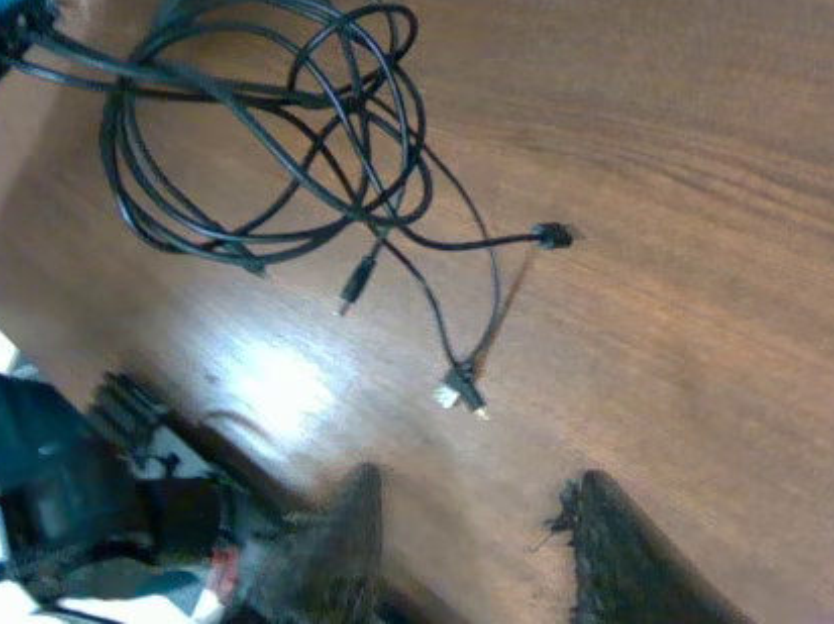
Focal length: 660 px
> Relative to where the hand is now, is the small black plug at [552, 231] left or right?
right
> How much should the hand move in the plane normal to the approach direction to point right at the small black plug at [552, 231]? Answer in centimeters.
right: 4.3 cm and down: 9.6 cm
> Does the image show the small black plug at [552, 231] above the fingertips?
yes
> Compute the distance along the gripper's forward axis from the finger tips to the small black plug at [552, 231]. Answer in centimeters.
34.1 cm
